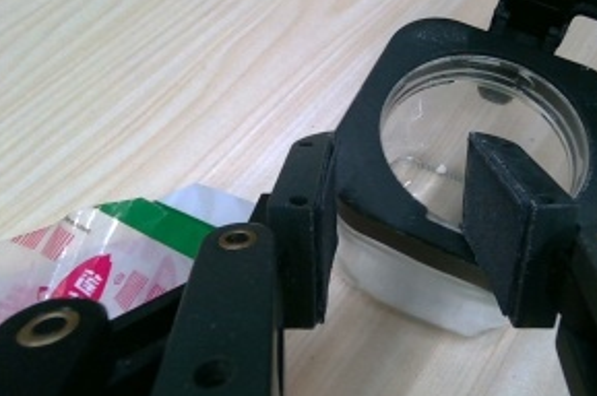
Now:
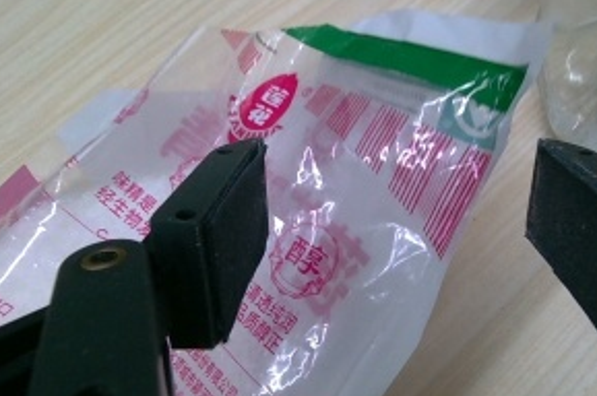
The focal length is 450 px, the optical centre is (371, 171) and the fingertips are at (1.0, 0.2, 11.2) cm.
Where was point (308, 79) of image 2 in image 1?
[121, 263]
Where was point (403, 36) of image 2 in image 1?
[207, 216]
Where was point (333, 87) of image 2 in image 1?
[143, 275]
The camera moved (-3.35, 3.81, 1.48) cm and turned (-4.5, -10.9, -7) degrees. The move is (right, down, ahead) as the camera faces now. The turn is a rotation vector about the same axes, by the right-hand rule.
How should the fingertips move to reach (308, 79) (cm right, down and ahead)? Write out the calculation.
Same point in image 1: (121, 263)
Lens distortion: small
With the camera's turn undone = (121, 263) rotated by (4.5, 10.9, 7) degrees = (219, 197)
Disparity in y = 197 − 79 = 118 px
Pixels from centre = 197 − 171 = 26 px
Depth = (focal length × move down − pixels from centre × move ahead) / disparity = (450 × 3.81 − 26 × 1.48) / 118 = (1714.5 − 38.48) / 118 = 1676.02 / 118 = 14.2 cm
Right of the camera = (x − centre x) × depth / focal length = (308 − 371) × 14.2 / 450 = -2.0 cm
Down from the camera = (y − centre y) × depth / focal length = (79 − 171) × 14.2 / 450 = -2.9 cm
From the fingertips = (right, down, depth) − fingertips = (-2.0, -2.9, 14.2) − (1.0, 0.2, 11.2) = (-3.0, -3.1, 3.0) cm
Would the fingertips close on that exact spot? no
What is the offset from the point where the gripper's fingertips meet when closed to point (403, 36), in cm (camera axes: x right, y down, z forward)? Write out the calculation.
Same point in image 1: (207, 216)
Lens distortion: small
With the camera's turn undone = (207, 216) rotated by (4.5, 10.9, 7) degrees = (297, 165)
Disparity in y = 165 − 36 = 129 px
Pixels from centre = 165 − 171 = -6 px
Depth = (focal length × move down − pixels from centre × move ahead) / disparity = (450 × 3.81 − (-6) × 1.48) / 129 = (1714.5 − (-8.88)) / 129 = 1723.38 / 129 = 13.4 cm
Right of the camera = (x − centre x) × depth / focal length = (403 − 371) × 13.4 / 450 = 1.0 cm
Down from the camera = (y − centre y) × depth / focal length = (36 − 171) × 13.4 / 450 = -4.0 cm
From the fingertips = (right, down, depth) − fingertips = (1.0, -4.0, 13.4) − (1.0, 0.2, 11.2) = (0.0, -4.2, 2.2) cm
Would the fingertips close on that exact spot? no
